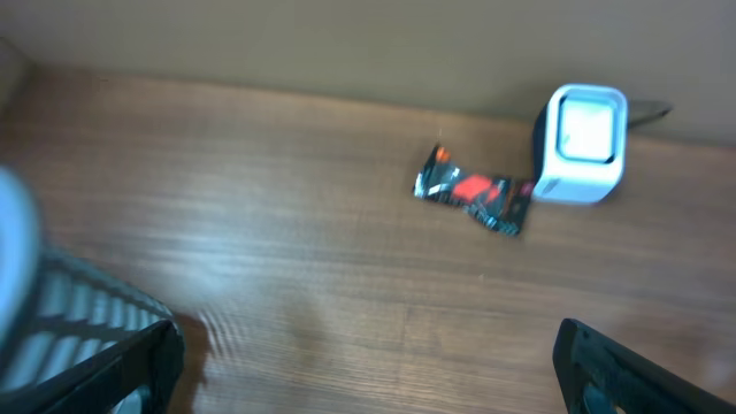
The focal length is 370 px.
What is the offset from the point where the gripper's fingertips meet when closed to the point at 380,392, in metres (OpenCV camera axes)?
(0.013, 0.166, 0.306)

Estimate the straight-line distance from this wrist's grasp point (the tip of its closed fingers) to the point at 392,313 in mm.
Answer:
351

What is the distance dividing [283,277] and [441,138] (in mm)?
284

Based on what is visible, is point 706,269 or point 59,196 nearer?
point 706,269

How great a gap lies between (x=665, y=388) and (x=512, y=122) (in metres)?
0.52

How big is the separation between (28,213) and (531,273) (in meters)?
0.46

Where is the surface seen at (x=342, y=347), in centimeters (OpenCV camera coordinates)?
(-3.0, 15.8, 42.0)

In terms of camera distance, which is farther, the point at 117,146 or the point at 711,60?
the point at 117,146

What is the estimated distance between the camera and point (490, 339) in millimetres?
421

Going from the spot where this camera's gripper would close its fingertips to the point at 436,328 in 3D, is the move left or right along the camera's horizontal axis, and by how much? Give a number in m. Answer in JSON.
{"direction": "right", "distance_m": 0.078}

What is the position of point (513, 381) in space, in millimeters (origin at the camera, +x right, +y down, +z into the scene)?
(158, 189, 404)

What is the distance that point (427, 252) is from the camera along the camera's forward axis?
0.46 metres

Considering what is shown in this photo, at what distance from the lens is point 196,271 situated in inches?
17.98

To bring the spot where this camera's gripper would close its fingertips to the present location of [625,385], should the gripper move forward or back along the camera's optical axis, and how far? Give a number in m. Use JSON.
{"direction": "back", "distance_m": 0.026}

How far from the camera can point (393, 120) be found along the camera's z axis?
0.54 metres

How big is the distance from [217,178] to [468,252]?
13.59 inches

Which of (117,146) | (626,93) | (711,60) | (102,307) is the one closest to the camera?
(102,307)

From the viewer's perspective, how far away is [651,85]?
1.531 ft

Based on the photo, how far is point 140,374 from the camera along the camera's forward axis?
0.08 metres

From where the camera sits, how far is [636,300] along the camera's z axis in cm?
43.5

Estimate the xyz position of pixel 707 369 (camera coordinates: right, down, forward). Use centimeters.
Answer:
(37.2, 17.7, 40.5)

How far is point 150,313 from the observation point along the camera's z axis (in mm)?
332

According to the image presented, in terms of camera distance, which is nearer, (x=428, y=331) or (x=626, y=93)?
(x=428, y=331)

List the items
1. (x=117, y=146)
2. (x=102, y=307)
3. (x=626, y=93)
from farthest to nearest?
1. (x=117, y=146)
2. (x=626, y=93)
3. (x=102, y=307)

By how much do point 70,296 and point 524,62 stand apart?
1.649ft

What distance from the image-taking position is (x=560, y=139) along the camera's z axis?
1.440 ft

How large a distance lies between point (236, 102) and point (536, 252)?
1.537 feet
